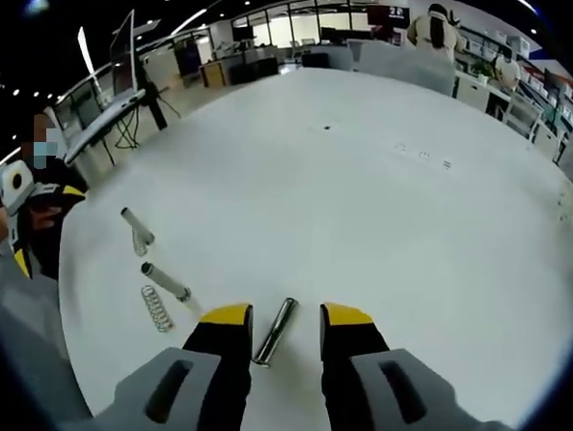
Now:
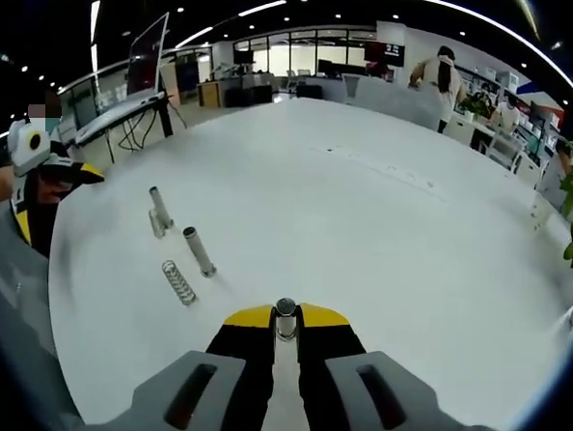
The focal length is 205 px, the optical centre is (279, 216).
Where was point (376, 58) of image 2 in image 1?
[381, 22]
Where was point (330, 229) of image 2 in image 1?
[317, 240]
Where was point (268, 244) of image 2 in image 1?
[243, 263]
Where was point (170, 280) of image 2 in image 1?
[149, 305]
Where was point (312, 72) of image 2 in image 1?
[316, 41]
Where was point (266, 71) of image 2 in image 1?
[269, 43]
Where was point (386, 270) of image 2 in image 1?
[381, 295]
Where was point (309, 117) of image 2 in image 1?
[308, 89]
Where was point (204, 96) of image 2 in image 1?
[208, 76]
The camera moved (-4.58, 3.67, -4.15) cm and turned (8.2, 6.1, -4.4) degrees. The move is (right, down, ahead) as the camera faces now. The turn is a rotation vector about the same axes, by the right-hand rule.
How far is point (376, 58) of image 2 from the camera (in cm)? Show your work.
In image 1: (381, 22)
Lens distortion: too large to triangulate
Depth by eye ≈ 230.5 cm
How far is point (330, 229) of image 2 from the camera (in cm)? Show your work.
In image 1: (317, 240)
Lens distortion: small
Corrected for the turn = (317, 240) rotated by (-8.2, -6.1, 4.4) degrees = (292, 272)
Shift in y = 272 - 229 = 43 px
Pixels from centre = 272 - 216 = 56 px
Depth = (focal length * move down - pixels from centre * move ahead) / shift = (205 * 3.67 - 56 * (-4.15)) / 43 = (752.35 - (-232.4)) / 43 = 984.75 / 43 = 22.9 cm
